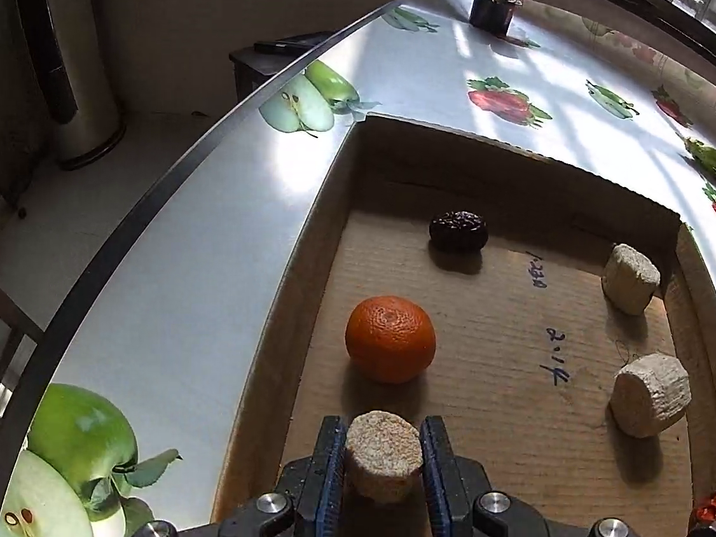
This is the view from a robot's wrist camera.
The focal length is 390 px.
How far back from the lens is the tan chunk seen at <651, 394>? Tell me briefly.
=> Approximately 0.128 m.
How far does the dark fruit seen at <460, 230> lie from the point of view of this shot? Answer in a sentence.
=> The depth is 0.173 m.
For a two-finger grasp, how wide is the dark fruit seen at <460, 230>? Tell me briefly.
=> 0.019 m
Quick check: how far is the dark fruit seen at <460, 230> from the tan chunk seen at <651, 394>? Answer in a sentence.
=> It comes to 0.111 m.
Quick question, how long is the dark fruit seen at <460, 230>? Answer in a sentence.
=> I'd put the dark fruit seen at <460, 230> at 0.027 m.
